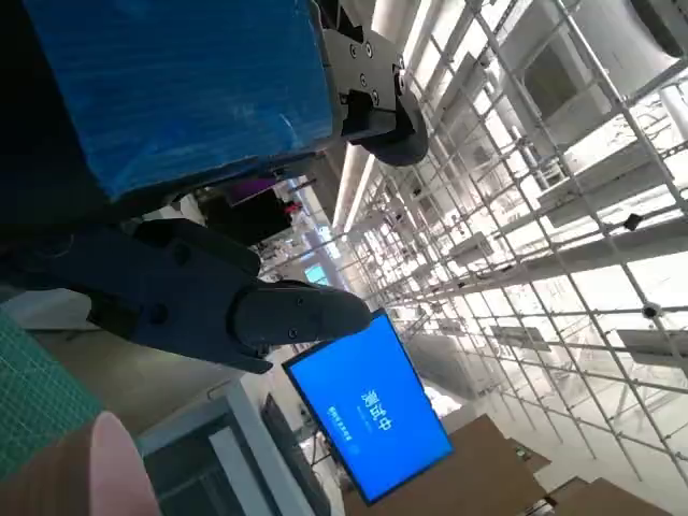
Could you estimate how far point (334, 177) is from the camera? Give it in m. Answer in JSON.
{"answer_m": 5.867}

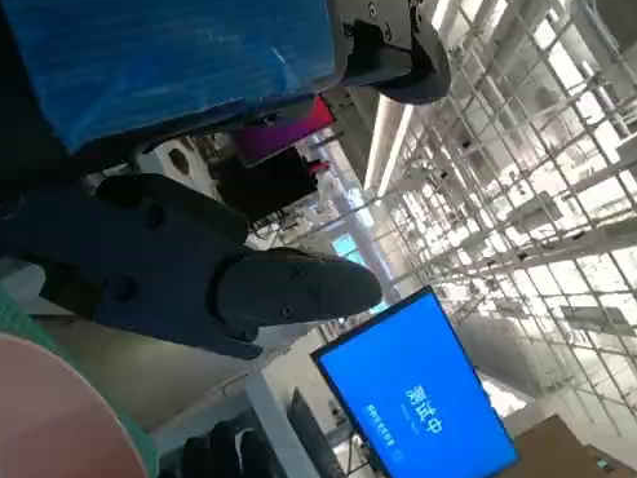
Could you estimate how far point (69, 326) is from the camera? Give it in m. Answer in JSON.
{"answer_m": 1.725}

